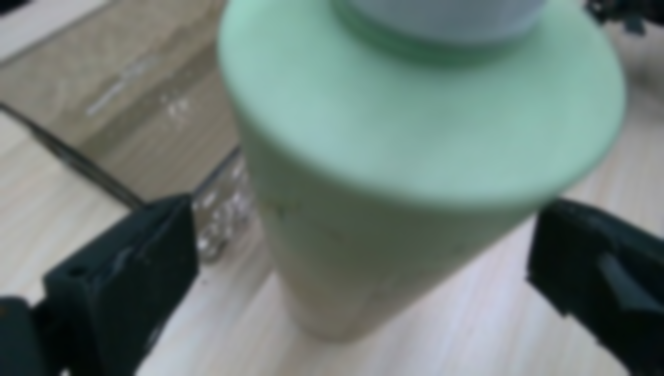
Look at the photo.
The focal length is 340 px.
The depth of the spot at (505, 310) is 22 centimetres.
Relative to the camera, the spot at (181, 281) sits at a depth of 8 centimetres.
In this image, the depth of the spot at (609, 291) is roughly 7 centimetres.
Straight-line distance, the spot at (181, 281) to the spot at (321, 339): 14 centimetres.
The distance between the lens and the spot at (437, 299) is 22 centimetres.
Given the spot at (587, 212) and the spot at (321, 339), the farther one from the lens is the spot at (321, 339).
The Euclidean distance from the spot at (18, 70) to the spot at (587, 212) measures 29 centimetres.
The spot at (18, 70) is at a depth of 20 centimetres.
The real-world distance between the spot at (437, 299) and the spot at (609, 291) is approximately 16 centimetres.
